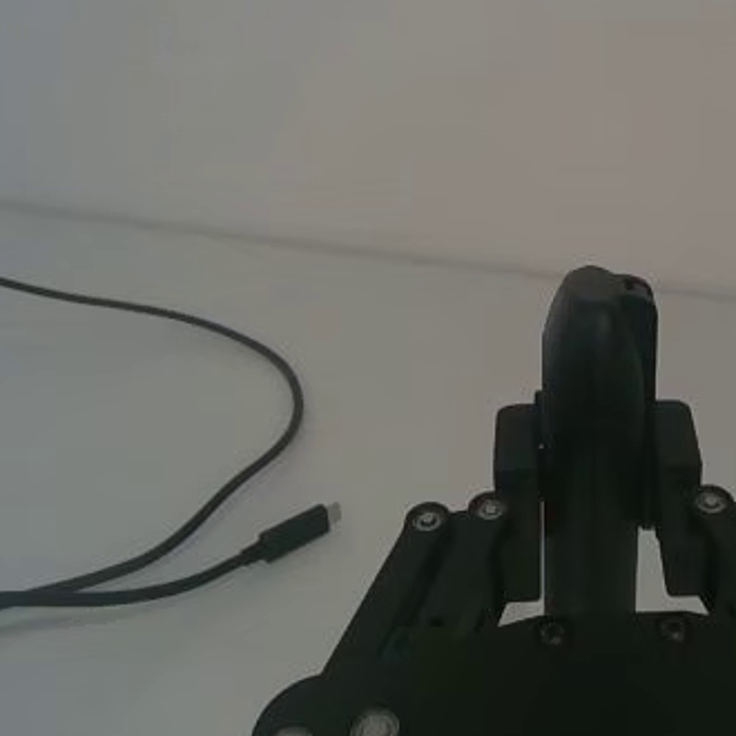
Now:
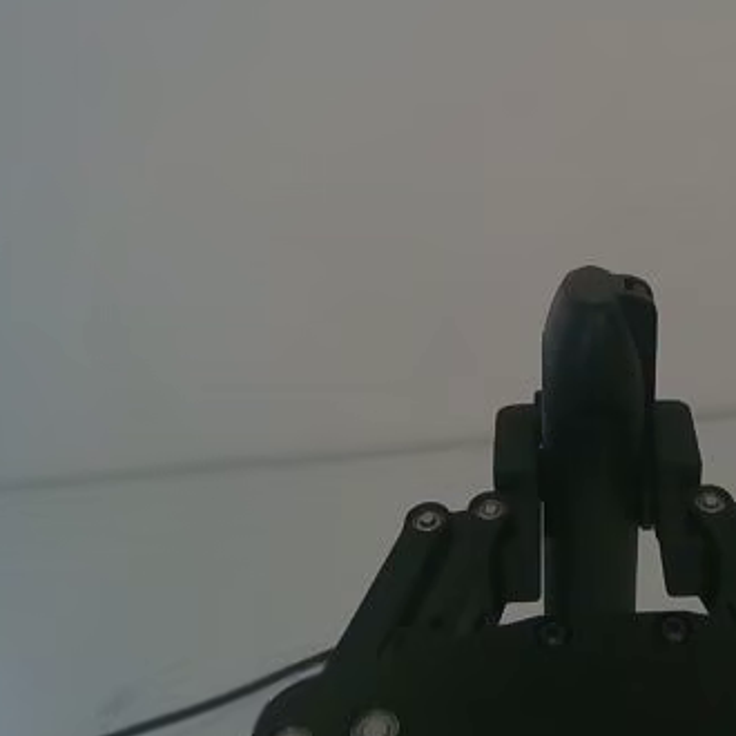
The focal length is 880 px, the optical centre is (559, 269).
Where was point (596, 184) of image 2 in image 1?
[464, 25]
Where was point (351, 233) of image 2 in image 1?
[238, 7]
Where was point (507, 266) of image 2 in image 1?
[369, 79]
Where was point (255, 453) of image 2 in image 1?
[91, 198]
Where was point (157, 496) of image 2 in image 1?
out of view
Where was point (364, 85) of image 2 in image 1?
out of view
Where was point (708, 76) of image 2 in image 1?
out of view
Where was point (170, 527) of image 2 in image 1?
out of view
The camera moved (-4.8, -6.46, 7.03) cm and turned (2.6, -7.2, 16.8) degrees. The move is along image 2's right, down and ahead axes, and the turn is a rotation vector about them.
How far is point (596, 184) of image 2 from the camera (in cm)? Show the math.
Same point in image 1: (464, 25)
Lens distortion: small
With the camera's turn undone = (464, 25) rotated by (-2.6, 7.2, -16.8) degrees = (515, 90)
Parallax in y = 90 - 184 = -94 px
Pixels from centre = 90 - 269 = -179 px
Depth = (focal length * move down - pixels from centre * move ahead) / parallax = (880 * (-6.46) - (-179) * 7.03) / (-94) = (-5684.8 - (-1258.37)) / (-94) = -4426.43 / (-94) = 47.1 cm
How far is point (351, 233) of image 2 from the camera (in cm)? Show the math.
Same point in image 1: (238, 7)
Lens distortion: small
With the camera's turn undone = (238, 7) rotated by (-2.6, 7.2, -16.8) degrees = (307, 142)
Parallax in y = 142 - 233 = -91 px
Pixels from centre = 142 - 269 = -127 px
Depth = (focal length * move down - pixels from centre * move ahead) / parallax = (880 * (-6.46) - (-127) * 7.03) / (-91) = (-5684.8 - (-892.81)) / (-91) = -4791.99 / (-91) = 52.7 cm
